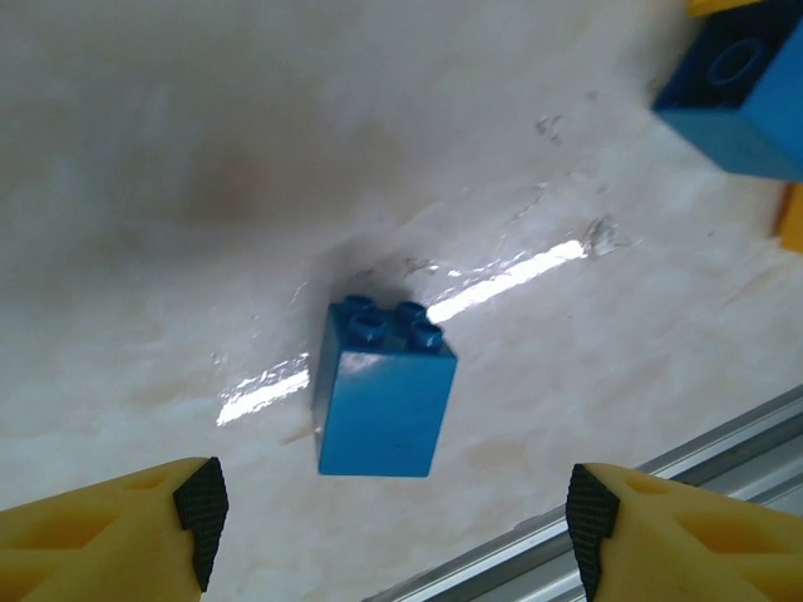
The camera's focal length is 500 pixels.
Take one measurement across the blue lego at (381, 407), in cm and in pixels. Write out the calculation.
True span ≈ 4.8 cm
Opposite edges: (371, 474), (396, 308)
Span in pixels = √((396 − 371)² + (474 − 308)²) = 168 px
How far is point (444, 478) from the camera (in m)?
0.18
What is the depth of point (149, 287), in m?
0.14
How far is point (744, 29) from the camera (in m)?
0.13
